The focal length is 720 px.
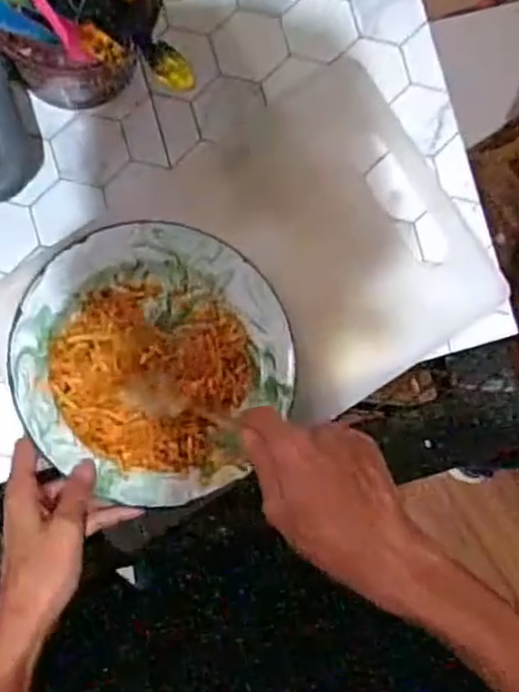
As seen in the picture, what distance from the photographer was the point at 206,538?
1.639ft

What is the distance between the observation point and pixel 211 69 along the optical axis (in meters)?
0.615

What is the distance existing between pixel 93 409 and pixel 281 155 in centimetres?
26.6

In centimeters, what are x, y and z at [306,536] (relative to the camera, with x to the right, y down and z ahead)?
(2.6, 11.0, 41.9)

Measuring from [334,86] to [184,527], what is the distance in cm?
38.2

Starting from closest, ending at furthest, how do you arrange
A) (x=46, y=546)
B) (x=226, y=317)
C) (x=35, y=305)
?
(x=46, y=546) < (x=35, y=305) < (x=226, y=317)

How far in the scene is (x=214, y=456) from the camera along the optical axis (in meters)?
0.550

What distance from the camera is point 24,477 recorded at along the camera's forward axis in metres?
0.478

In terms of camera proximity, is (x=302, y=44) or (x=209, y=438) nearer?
(x=209, y=438)

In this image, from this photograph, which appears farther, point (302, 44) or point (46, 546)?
point (302, 44)

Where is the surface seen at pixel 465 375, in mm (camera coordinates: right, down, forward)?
(177, 27, 657)

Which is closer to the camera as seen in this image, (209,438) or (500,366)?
(209,438)

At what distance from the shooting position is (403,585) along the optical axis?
39.4 centimetres

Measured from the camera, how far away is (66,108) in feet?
1.947

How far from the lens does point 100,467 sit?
20.44 inches

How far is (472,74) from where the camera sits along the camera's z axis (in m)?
1.631

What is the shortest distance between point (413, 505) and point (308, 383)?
0.359 metres

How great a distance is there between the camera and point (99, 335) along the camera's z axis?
54.5cm

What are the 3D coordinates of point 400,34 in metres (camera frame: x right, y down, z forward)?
(0.117, -0.266, 0.645)

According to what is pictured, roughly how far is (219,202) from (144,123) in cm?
9.1

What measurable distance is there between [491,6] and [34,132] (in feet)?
4.176

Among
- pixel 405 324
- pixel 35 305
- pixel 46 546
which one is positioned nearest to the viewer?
pixel 46 546

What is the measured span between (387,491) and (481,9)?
1.428 m
